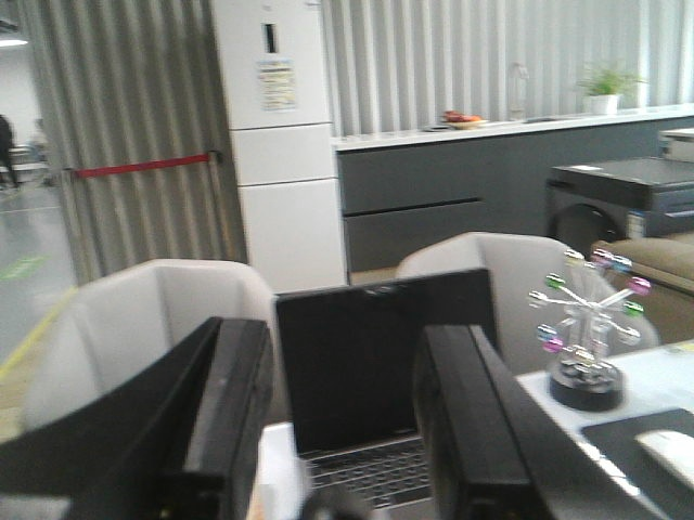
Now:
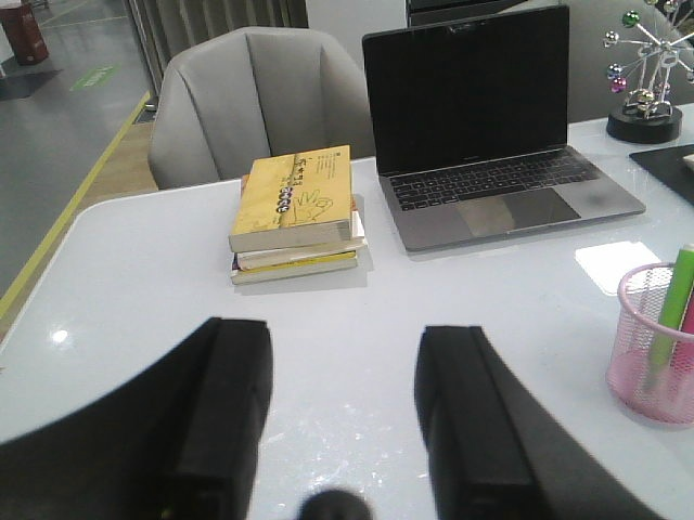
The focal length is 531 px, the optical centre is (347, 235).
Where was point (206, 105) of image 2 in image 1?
[102, 348]
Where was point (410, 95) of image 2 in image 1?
[330, 362]
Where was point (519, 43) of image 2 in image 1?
[446, 306]
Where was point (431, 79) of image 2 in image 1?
[353, 344]
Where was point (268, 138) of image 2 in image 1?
hidden
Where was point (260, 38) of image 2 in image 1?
[174, 272]
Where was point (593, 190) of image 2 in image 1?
hidden
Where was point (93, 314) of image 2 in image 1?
out of view
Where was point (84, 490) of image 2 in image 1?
on the gripper
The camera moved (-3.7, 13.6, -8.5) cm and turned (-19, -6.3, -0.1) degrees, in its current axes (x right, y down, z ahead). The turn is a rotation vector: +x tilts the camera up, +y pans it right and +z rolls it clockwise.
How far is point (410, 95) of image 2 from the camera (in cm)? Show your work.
In image 1: (330, 362)
Lens distortion: small
With the camera's turn undone = (330, 362) rotated by (19, 6.3, 0.1) degrees = (389, 183)
Disparity in y = 183 - 95 = 88 px
Pixels from centre = 183 - 235 = -52 px
Depth = (focal length * move down - pixels from centre * move ahead) / disparity = (531 * 13.6 - (-52) * (-8.5)) / 88 = (7221.6 - 442) / 88 = 6779.6 / 88 = 77.0 cm
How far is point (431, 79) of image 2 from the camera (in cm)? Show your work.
In image 1: (353, 344)
Lens distortion: small
With the camera's turn undone = (353, 344) rotated by (19, 6.3, 0.1) degrees = (412, 166)
Disparity in y = 166 - 79 = 87 px
Pixels from centre = 166 - 235 = -69 px
Depth = (focal length * move down - pixels from centre * move ahead) / disparity = (531 * 13.6 - (-69) * (-8.5)) / 87 = (7221.6 - 586.5) / 87 = 6635.1 / 87 = 76.3 cm
